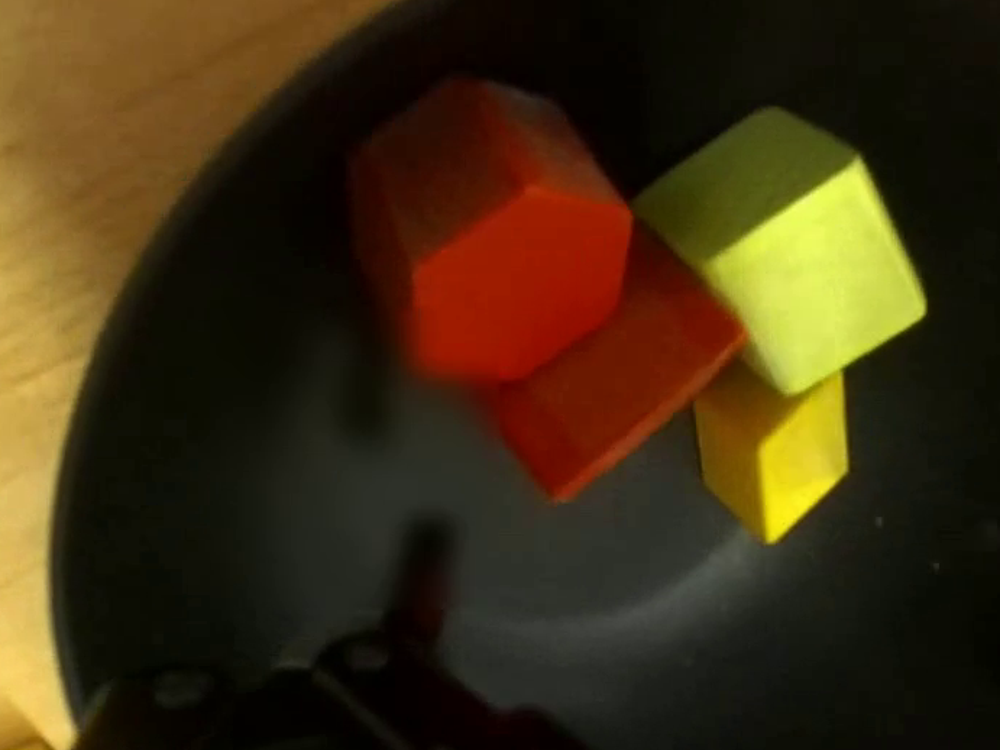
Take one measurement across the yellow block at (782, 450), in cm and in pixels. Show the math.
True span ~ 2.7 cm
Endpoints: (699, 453), (847, 448)
Apparent span = sqrt((847 - 699)**2 + (453 - 448)**2) = 148 px
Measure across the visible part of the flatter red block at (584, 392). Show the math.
True span ~ 3.9 cm
Endpoints: (519, 458), (697, 279)
Apparent span = sqrt((697 - 519)**2 + (458 - 279)**2) = 252 px
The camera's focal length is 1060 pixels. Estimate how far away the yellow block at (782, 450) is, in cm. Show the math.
Depth = focal length * true span / apparent span = 1060 * 2.7 / 148 = 19.3 cm
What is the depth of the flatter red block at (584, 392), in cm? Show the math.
Depth = focal length * true span / apparent span = 1060 * 3.9 / 252 = 16.4 cm
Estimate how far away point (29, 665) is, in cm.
20.2
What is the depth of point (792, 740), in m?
0.20
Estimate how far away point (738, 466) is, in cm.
19.5
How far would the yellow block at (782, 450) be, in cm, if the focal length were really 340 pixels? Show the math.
Depth = focal length * true span / apparent span = 340 * 2.7 / 148 = 6.2 cm
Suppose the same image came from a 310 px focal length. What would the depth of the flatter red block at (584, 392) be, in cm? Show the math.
Depth = focal length * true span / apparent span = 310 * 3.9 / 252 = 4.8 cm
